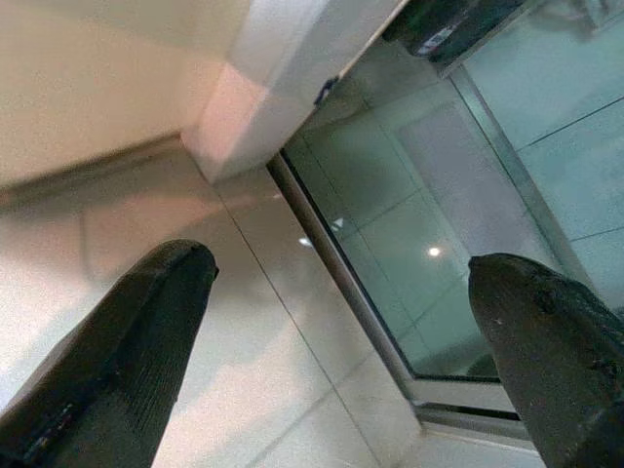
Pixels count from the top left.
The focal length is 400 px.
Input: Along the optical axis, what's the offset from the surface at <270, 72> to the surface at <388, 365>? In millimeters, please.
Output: Roughly 309 millimeters
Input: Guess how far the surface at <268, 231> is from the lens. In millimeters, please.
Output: Roughly 876 millimeters
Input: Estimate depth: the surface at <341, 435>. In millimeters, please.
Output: Roughly 833 millimeters
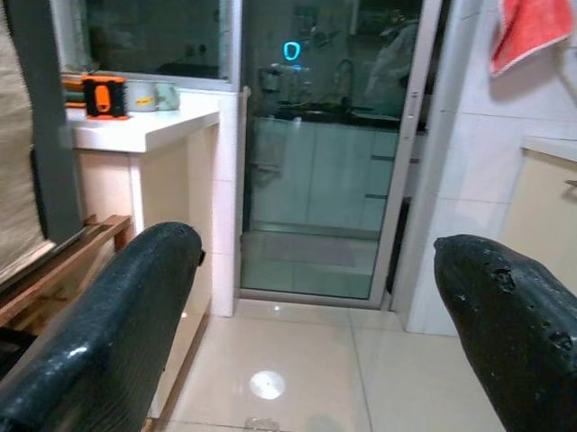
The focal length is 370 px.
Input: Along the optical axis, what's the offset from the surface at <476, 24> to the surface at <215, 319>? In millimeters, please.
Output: Roughly 302 millimeters
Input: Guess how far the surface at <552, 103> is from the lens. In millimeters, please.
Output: Roughly 1047 millimeters
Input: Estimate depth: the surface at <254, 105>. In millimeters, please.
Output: Roughly 1236 millimeters
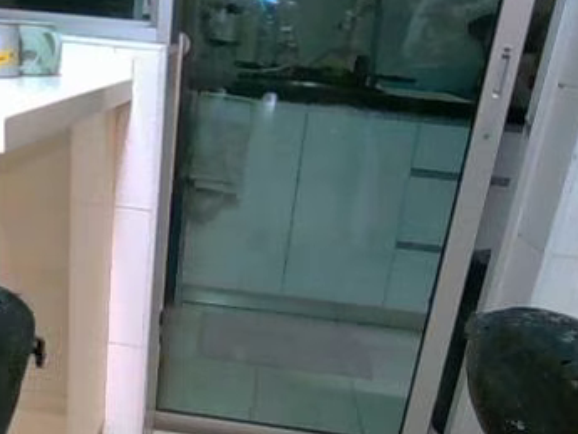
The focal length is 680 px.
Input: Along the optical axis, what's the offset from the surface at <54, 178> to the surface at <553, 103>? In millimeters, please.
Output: Roughly 382 millimeters
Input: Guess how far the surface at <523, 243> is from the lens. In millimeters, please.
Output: Roughly 1231 millimeters
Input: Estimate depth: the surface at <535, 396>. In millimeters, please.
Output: Roughly 85 millimeters
